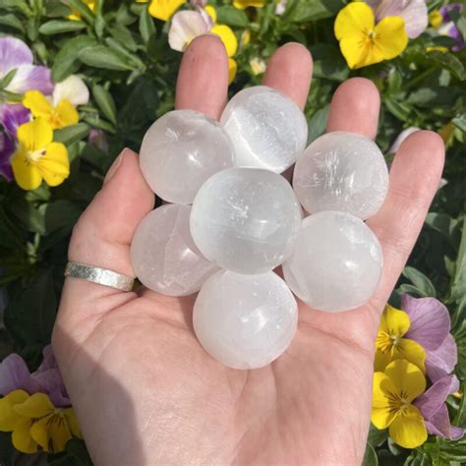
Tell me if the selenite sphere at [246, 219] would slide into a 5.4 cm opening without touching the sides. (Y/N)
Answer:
Y
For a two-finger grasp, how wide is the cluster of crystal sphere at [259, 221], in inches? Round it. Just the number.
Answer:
3
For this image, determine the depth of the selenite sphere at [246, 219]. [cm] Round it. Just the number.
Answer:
30
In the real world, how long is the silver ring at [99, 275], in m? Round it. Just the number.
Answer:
0.02
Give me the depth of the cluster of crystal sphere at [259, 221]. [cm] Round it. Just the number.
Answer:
29
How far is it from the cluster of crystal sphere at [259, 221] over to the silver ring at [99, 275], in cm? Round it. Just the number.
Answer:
6
